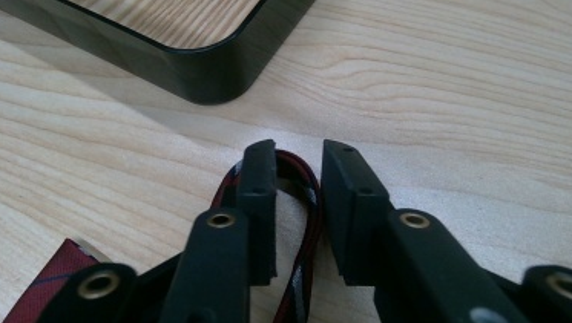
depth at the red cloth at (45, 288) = 91 millimetres
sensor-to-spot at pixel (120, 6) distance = 143 millimetres
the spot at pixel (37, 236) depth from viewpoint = 109 millimetres
